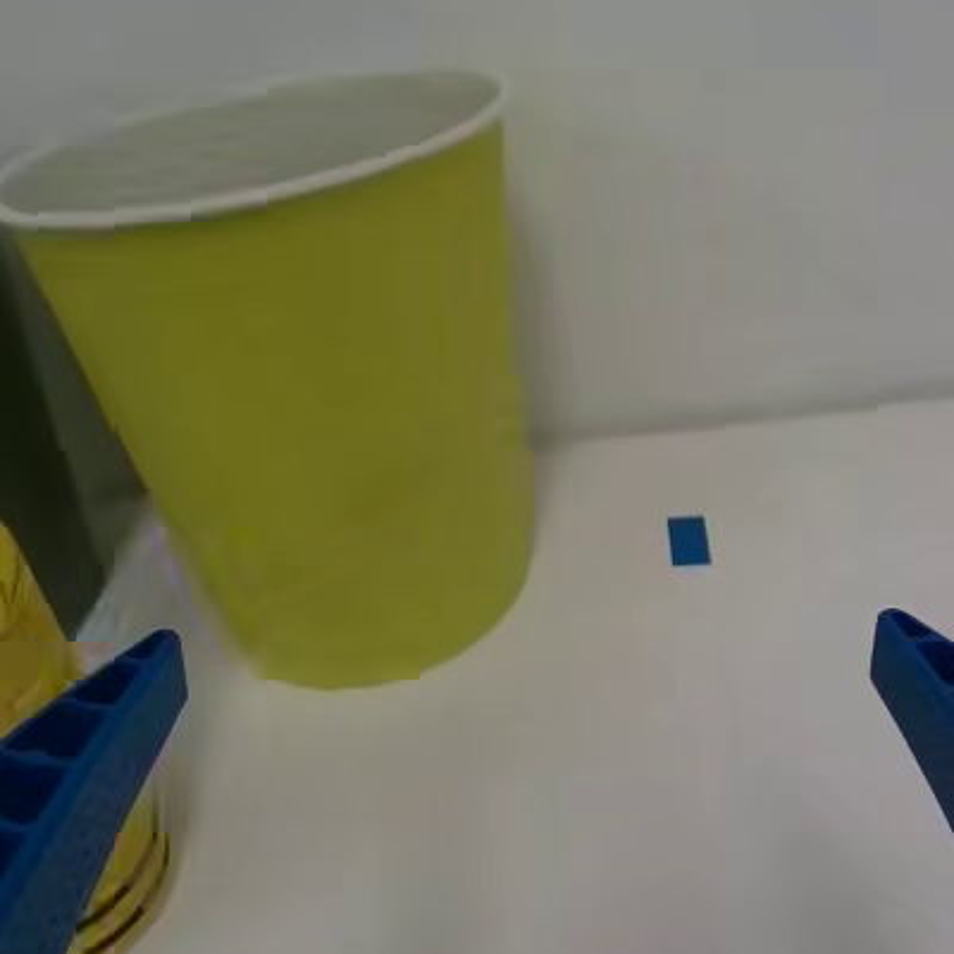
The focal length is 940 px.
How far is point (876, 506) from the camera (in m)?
0.47
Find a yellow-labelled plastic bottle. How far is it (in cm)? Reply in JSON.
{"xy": [1, 642], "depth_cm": 26.1}
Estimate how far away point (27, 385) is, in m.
0.43
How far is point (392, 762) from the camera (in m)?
0.37
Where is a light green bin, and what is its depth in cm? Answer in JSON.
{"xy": [320, 373], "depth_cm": 32.5}
